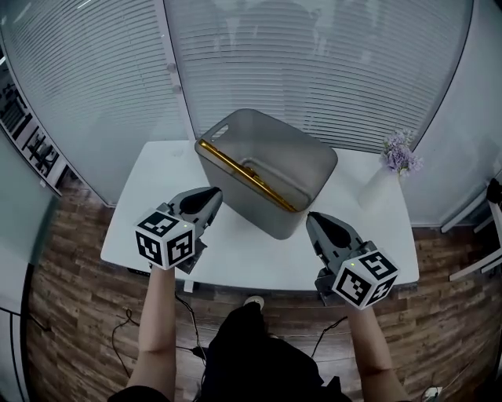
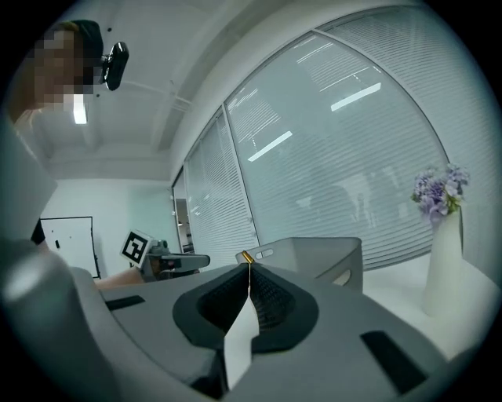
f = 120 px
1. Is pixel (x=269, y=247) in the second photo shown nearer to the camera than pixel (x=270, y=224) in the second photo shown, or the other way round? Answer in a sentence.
It's pixel (x=269, y=247) in the second photo shown.
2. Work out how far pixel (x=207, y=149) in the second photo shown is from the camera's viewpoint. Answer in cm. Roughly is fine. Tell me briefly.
Approximately 124 cm.
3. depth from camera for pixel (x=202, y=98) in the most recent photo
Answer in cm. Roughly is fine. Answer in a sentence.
It's about 137 cm away.
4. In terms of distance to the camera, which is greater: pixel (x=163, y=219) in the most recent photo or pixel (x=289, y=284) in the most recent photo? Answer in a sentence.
Pixel (x=163, y=219) in the most recent photo lies farther out.
